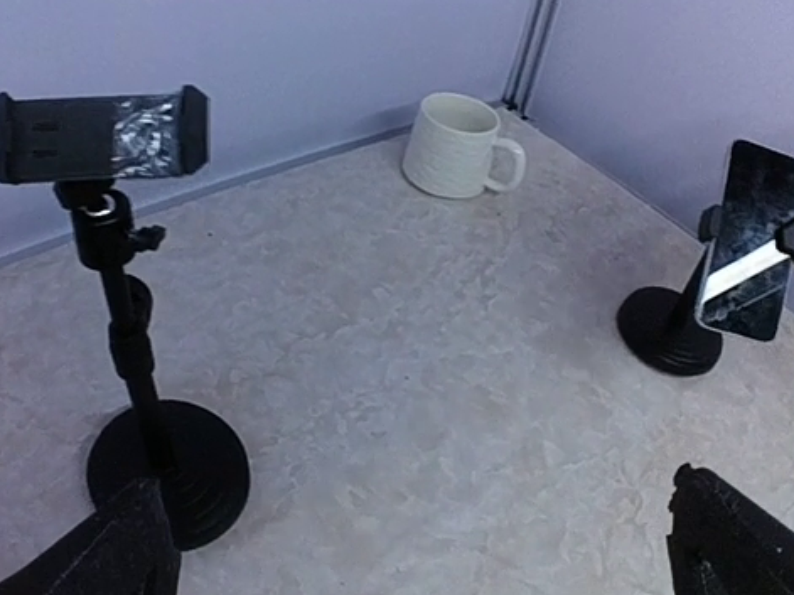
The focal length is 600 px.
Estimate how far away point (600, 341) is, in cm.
52.7
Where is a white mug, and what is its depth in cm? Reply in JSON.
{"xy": [454, 139], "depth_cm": 61.5}
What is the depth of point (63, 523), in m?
0.31
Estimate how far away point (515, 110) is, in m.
0.93
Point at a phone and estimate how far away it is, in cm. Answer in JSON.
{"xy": [766, 177], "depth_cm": 40.3}
